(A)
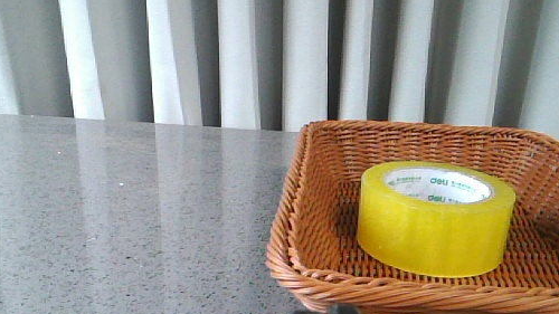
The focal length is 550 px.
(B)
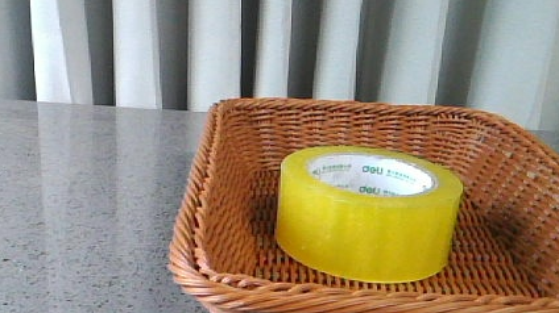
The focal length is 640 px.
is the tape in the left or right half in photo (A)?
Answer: right
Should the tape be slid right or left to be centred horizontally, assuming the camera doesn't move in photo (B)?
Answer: left
